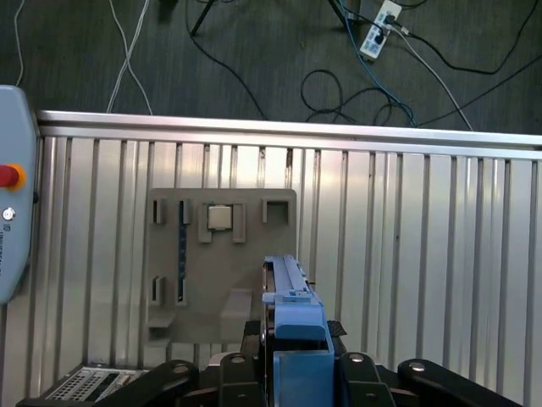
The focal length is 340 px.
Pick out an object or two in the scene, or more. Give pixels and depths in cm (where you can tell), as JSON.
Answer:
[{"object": "slatted table", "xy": [406, 238], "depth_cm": 48.5}, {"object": "red button", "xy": [9, 177]}, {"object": "small square chip", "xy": [221, 217], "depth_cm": 46.6}, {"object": "power strip", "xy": [377, 29], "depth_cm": 131.3}, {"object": "disk", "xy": [292, 306], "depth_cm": 13.3}, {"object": "grey fixture plate", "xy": [196, 255], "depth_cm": 47.3}]

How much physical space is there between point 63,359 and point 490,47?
1.727 m

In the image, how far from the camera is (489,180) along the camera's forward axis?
0.487 m

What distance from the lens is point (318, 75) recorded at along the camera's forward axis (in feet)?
4.398

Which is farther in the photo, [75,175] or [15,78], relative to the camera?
[15,78]

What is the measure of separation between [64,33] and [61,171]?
119.9 cm

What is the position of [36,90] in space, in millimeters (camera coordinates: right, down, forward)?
(-935, -471, 1339)

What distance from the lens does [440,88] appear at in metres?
1.347

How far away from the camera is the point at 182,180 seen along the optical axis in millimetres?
484

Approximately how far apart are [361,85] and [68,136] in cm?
114.9

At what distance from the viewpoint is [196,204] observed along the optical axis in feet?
1.546

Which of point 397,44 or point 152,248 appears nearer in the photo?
point 152,248

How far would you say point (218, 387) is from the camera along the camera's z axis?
0.340 ft

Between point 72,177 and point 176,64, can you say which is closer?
point 72,177

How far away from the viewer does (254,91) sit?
4.394 feet

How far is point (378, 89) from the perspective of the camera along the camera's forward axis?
1.342 meters

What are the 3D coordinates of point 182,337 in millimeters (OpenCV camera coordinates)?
(-121, 183, 470)

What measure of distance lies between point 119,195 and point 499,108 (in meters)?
1.492
